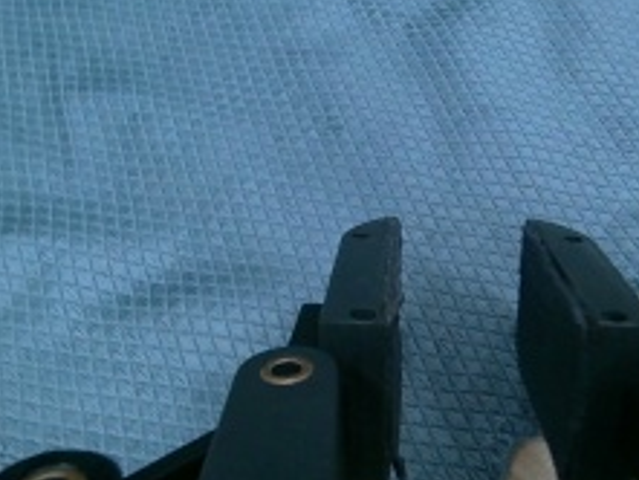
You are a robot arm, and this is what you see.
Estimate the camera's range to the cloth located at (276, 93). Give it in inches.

The camera is 5.6 inches from the cloth located at (276, 93).

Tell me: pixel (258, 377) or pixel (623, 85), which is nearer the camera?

The closer one is pixel (258, 377).

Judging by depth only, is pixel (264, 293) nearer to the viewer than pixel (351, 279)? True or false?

false

